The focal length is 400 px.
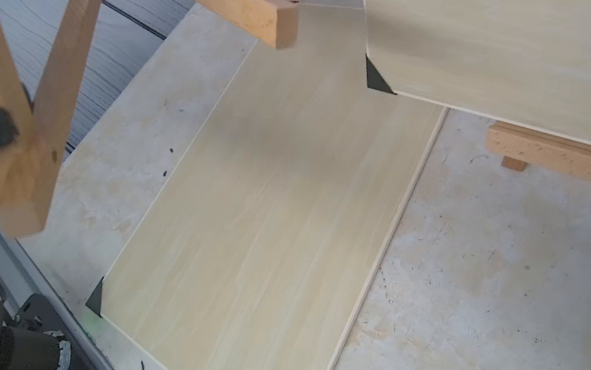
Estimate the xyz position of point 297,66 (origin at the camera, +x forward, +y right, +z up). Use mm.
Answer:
(514, 6, 140)

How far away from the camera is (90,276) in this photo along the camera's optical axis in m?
0.518

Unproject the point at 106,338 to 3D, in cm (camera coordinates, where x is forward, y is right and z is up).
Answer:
(46.4, -19.7, -15.2)

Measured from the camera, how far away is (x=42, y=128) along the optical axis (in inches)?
9.30

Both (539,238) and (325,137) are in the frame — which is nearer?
(539,238)

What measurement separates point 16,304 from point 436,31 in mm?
572

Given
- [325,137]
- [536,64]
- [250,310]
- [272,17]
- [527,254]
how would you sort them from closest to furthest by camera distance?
[272,17] → [536,64] → [527,254] → [250,310] → [325,137]

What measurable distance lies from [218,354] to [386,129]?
10.29 inches

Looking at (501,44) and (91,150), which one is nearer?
(501,44)

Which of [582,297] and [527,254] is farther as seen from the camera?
[527,254]

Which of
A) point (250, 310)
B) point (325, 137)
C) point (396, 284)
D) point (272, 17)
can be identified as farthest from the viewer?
point (325, 137)

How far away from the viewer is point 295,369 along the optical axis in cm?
35.3

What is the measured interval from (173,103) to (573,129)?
1.638 ft

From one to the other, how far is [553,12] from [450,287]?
203mm

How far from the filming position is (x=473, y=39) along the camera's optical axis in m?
0.286

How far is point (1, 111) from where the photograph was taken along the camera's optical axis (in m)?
0.205

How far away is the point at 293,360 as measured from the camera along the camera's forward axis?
14.10 inches

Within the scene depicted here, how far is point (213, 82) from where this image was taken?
578 millimetres

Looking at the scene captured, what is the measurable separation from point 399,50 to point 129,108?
45.1 cm

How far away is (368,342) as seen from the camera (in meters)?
0.335

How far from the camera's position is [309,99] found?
1.570 ft

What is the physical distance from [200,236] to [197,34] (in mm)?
337

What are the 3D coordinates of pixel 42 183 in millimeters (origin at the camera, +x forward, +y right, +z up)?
(225, -128, 1)
